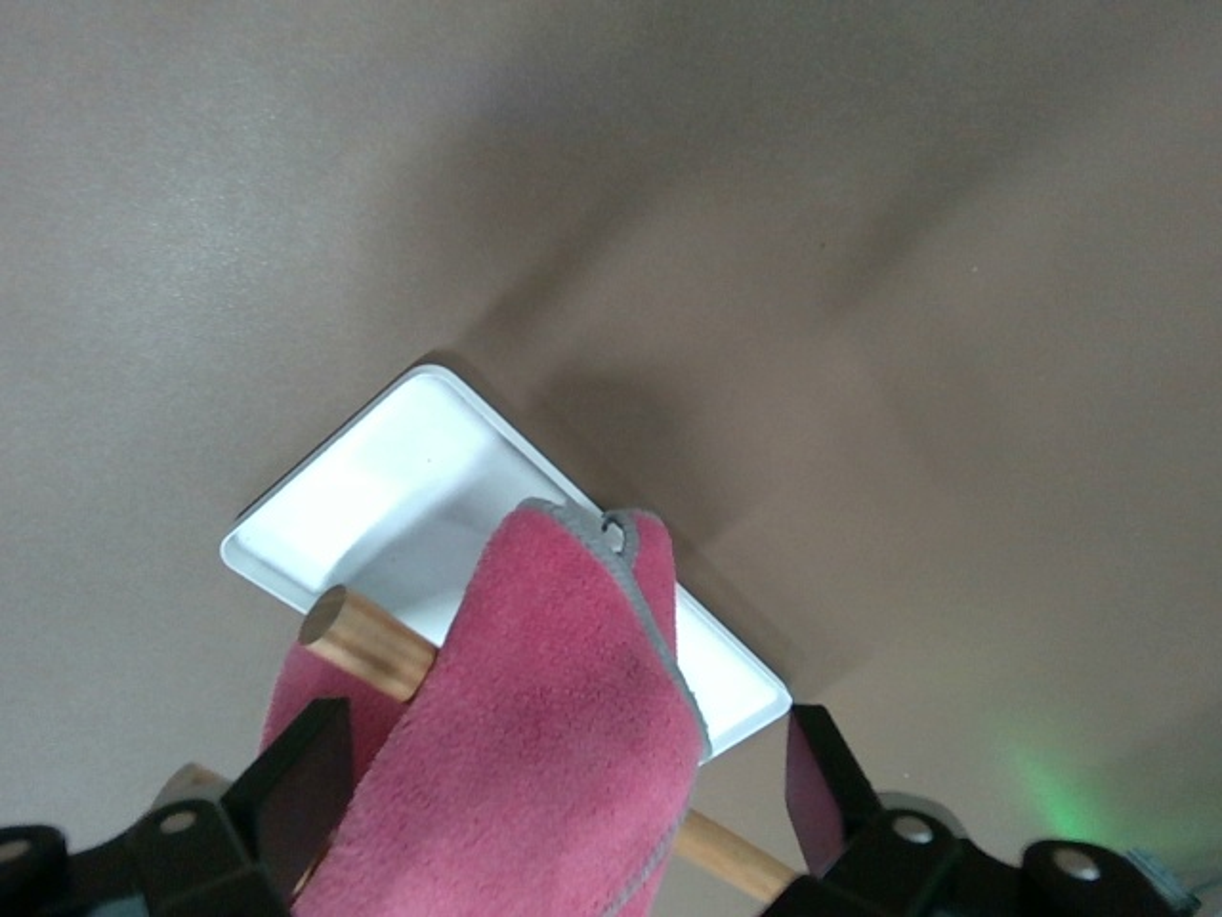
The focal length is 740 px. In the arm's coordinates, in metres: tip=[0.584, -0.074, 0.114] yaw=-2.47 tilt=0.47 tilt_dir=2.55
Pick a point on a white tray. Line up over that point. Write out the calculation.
White tray: at (388, 514)
Going straight down, the gripper lands at: (561, 681)
Error right in the image ~ -0.053 m
Error up in the image ~ -0.009 m (measured parallel to the ground, though from here the point appears above the landing spot)
Image right, in the arm's axes = (cos(yaw), sin(yaw)) = (cos(-2.47), sin(-2.47)) = (-0.783, -0.622)
Image up, in the arm's axes = (-sin(yaw), cos(yaw)) = (0.622, -0.783)
Move = error right * image right + error up * image up = -0.053 * (-0.783, -0.622) + (-0.009) * (0.622, -0.783) = (0.036, 0.040) m
Target = tip + move = (0.584, -0.074) + (0.036, 0.040) = (0.620, -0.034) m
Distance to move = sqrt(0.036**2 + 0.040**2) = 0.054 m
Lined up before moving (within 0.02 m)? 0.054 >= 0.02, so no
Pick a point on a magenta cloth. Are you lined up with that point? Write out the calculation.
Magenta cloth: at (527, 788)
Going straight down, the gripper lands at: (561, 681)
Error right in the image ~ -0.011 m
Error up in the image ~ -0.017 m
Image right, in the arm's axes = (cos(yaw), sin(yaw)) = (cos(-2.47), sin(-2.47)) = (-0.783, -0.622)
Image up, in the arm's axes = (-sin(yaw), cos(yaw)) = (0.622, -0.783)
Move = error right * image right + error up * image up = -0.011 * (-0.783, -0.622) + (-0.017) * (0.622, -0.783) = (-0.002, 0.020) m
Target = tip + move = (0.584, -0.074) + (-0.002, 0.020) = (0.582, -0.054) m
Distance to move = sqrt((-0.002)**2 + 0.020**2) = 0.02010 m
Lined up (within 0.02 m)? 0.02010 >= 0.02, so no
